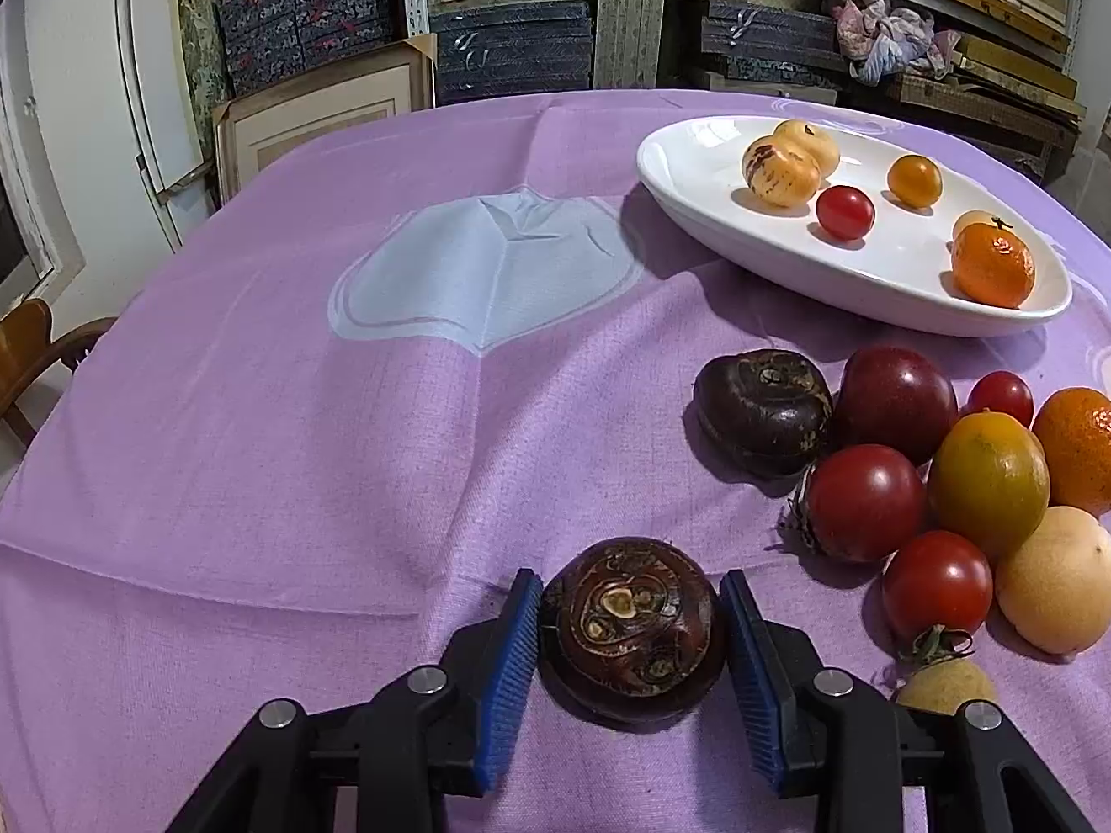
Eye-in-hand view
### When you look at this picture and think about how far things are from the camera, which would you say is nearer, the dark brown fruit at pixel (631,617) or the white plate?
the dark brown fruit

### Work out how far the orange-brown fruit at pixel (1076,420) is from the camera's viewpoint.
12.8 centimetres

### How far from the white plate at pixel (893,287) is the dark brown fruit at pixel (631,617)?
14.4 centimetres

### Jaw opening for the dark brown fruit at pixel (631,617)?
4.0 centimetres

